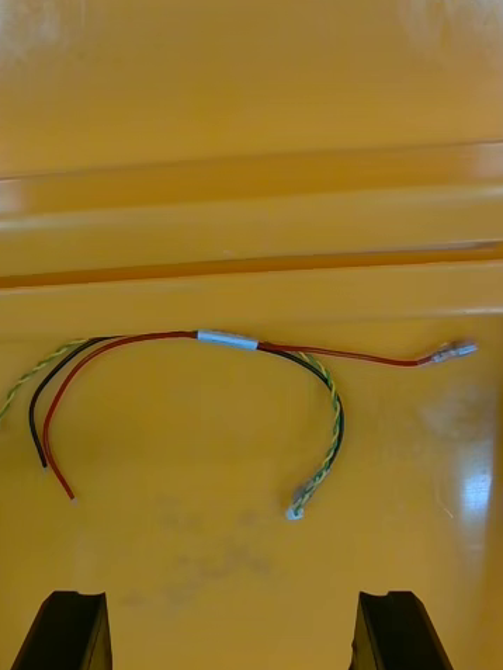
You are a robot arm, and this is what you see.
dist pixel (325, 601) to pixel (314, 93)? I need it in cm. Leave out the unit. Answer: 22.6
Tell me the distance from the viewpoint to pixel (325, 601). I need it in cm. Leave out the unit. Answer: 26.8
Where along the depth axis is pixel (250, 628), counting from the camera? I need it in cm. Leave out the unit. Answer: 27.3
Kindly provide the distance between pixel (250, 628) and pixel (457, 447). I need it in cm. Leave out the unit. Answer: 13.7
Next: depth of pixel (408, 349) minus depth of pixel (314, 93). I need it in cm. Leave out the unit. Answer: 3.5
